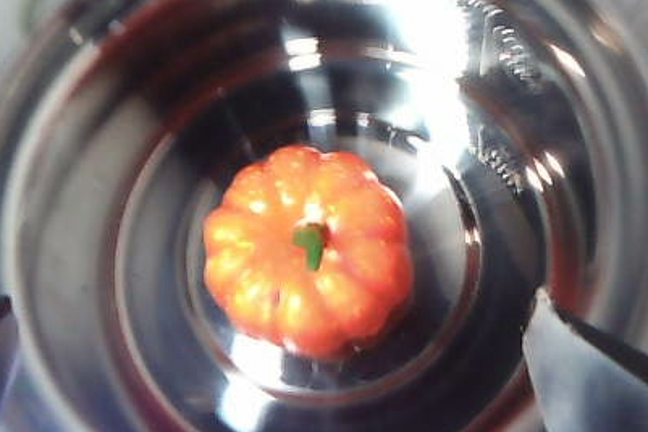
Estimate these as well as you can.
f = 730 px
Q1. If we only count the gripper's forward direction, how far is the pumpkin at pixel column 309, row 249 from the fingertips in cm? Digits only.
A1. 11.6

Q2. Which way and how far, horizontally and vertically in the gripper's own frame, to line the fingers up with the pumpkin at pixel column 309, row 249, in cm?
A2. 1.3 right; 4.5 down

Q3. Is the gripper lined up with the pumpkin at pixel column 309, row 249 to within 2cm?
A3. No.

